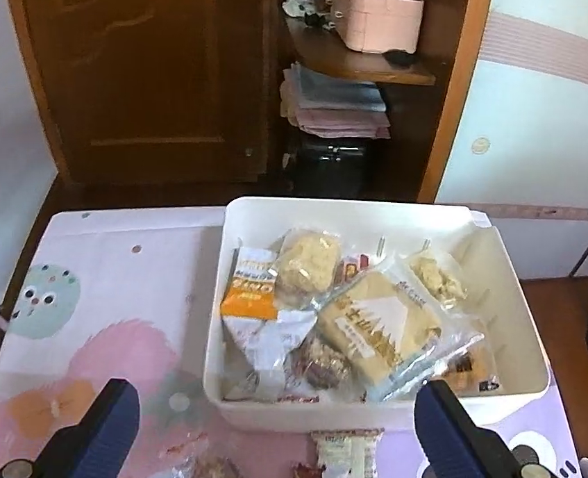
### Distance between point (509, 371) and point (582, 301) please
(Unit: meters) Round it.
1.35 m.

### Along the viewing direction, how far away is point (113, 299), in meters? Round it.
0.48 m.

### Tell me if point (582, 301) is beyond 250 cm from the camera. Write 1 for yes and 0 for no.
0

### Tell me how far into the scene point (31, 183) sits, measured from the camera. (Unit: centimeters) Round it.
138 cm.

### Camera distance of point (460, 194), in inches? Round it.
43 in.

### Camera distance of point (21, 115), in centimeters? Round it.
128 cm.

